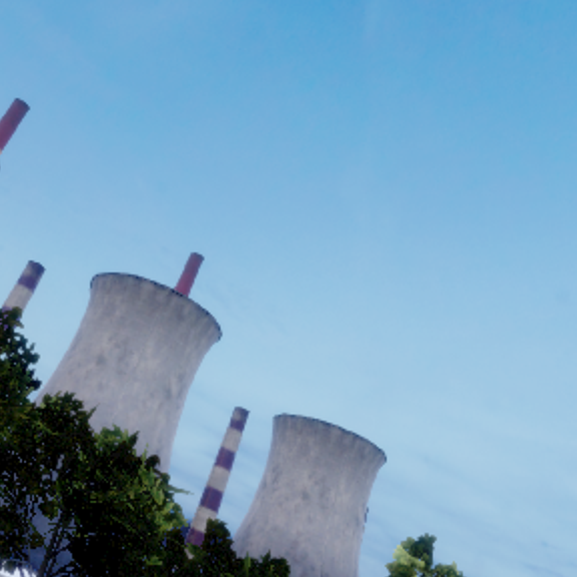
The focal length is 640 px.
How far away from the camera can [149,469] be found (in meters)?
20.7

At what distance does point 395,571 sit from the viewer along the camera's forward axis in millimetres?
29637

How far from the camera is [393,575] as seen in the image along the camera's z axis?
29.5 meters

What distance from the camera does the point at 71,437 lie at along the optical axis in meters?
20.8

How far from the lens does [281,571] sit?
23592mm

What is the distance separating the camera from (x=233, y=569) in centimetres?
2360
